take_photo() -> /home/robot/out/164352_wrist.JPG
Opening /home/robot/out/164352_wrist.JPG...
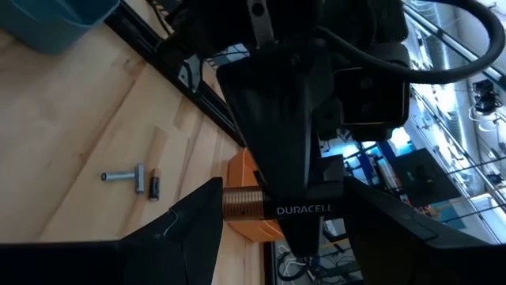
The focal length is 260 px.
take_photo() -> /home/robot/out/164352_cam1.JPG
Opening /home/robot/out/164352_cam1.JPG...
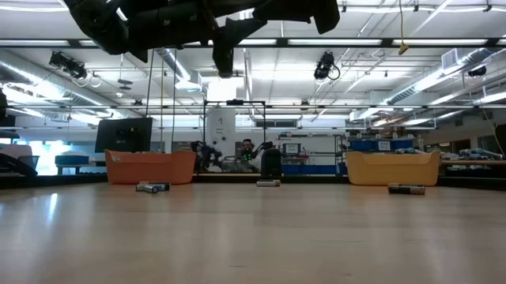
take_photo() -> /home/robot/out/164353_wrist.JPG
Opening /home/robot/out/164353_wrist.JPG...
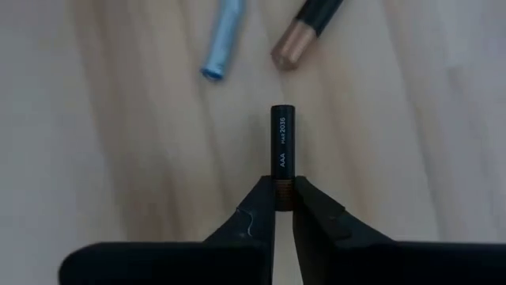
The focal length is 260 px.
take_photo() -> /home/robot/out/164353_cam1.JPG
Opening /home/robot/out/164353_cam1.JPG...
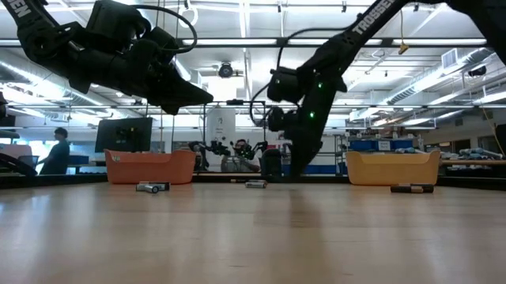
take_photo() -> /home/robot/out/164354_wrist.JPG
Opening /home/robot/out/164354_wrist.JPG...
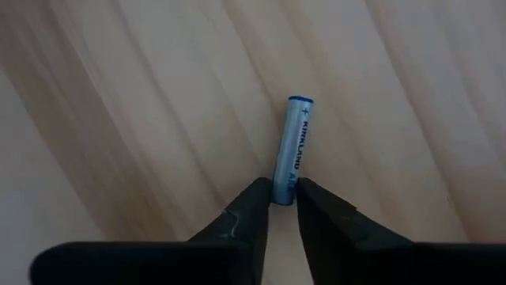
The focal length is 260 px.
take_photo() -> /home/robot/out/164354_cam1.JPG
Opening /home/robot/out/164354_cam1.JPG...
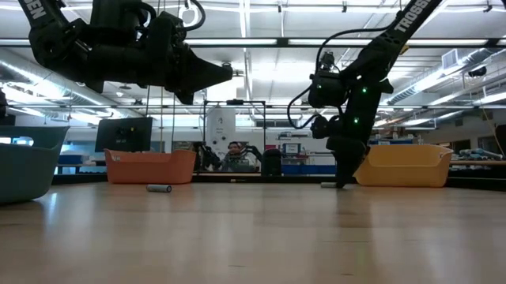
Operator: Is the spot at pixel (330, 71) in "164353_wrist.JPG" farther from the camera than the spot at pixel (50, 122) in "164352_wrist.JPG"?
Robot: no
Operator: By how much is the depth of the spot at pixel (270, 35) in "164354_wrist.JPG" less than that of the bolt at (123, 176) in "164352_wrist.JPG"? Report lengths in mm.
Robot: 236 mm
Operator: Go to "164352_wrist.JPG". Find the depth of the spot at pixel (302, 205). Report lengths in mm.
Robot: 98 mm
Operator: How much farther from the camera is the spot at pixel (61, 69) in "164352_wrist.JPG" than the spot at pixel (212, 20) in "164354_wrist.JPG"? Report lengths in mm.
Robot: 238 mm
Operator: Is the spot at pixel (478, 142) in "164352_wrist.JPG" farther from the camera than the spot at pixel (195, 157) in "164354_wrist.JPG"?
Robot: yes
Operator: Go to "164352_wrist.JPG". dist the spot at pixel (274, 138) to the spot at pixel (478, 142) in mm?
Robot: 5526 mm
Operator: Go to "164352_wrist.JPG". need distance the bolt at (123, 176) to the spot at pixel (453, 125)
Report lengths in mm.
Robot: 5585 mm
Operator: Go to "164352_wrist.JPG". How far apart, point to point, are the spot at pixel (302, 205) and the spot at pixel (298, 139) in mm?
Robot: 26 mm
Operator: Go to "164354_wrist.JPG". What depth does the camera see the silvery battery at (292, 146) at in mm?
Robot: 98 mm
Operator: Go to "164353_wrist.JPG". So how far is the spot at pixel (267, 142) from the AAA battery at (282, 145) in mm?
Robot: 17 mm
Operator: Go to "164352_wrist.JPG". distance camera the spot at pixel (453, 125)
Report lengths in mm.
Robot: 4518 mm
